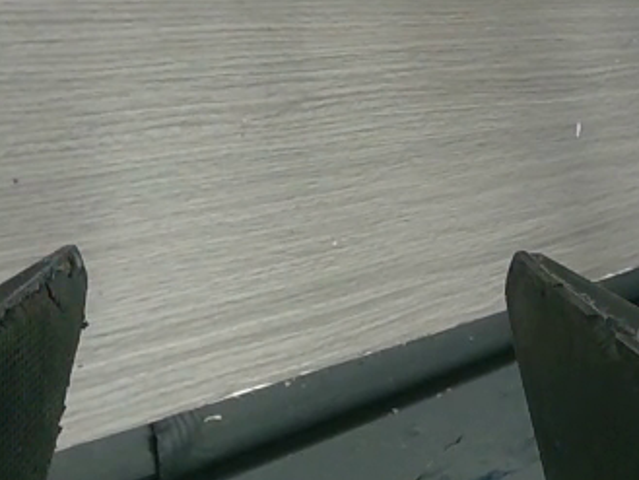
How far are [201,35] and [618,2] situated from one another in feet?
0.973

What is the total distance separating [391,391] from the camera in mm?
399

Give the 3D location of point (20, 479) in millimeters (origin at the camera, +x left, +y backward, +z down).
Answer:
(44, -116, 35)

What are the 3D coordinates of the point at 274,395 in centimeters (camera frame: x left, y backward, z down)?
(2.1, -36.0, 7.1)

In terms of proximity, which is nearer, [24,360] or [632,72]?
[24,360]

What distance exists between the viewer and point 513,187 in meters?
0.430

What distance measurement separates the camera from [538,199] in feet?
1.456

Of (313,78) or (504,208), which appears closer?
(313,78)

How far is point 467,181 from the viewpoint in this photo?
0.410 meters

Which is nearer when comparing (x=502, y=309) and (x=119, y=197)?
(x=119, y=197)

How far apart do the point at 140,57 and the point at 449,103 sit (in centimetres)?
17.1

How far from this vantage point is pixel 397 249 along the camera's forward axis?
0.386 m

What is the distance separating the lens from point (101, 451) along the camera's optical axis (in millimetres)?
317

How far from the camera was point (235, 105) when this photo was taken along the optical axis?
32.9cm

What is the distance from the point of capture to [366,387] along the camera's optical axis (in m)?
0.389

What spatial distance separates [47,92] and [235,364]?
140 mm

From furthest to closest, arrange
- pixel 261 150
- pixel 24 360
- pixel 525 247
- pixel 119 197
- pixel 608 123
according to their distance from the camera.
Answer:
pixel 608 123 → pixel 525 247 → pixel 261 150 → pixel 119 197 → pixel 24 360

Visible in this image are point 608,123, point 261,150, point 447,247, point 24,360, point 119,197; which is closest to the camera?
point 24,360

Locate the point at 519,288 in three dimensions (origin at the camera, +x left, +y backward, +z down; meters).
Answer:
(-0.037, -0.142, 0.009)

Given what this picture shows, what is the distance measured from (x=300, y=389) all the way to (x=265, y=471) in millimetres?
39

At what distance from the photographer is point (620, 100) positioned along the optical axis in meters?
0.481

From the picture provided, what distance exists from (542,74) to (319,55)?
157 mm

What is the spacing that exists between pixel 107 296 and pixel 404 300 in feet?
0.504
